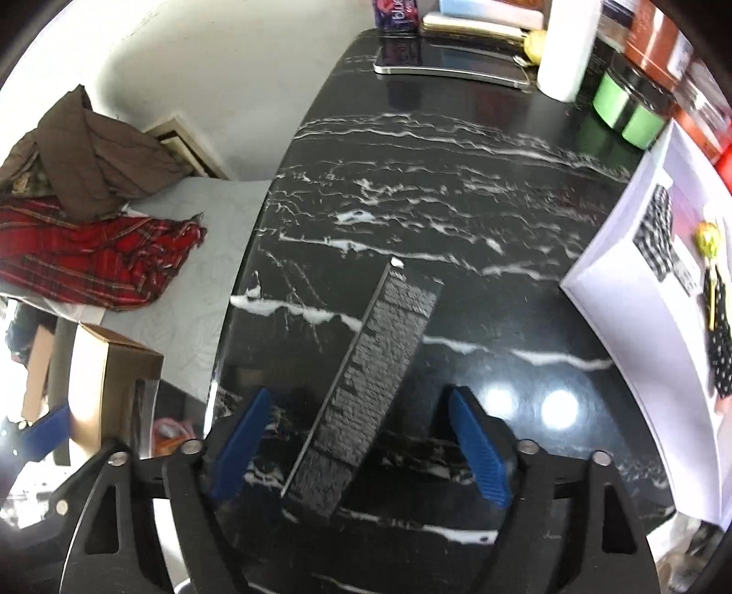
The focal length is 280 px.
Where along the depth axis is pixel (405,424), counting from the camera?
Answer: I'd estimate 120 millimetres.
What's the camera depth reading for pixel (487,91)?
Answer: Approximately 163 millimetres.
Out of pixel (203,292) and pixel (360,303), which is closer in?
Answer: Closer: pixel (360,303)
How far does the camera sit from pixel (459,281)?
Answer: The depth is 131 millimetres.
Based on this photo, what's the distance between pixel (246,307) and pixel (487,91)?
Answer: roughly 248 millimetres
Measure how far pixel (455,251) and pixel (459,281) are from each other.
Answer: Roughly 17 millimetres in a straight line.
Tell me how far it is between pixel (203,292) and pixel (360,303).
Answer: About 469 millimetres, straight-line.
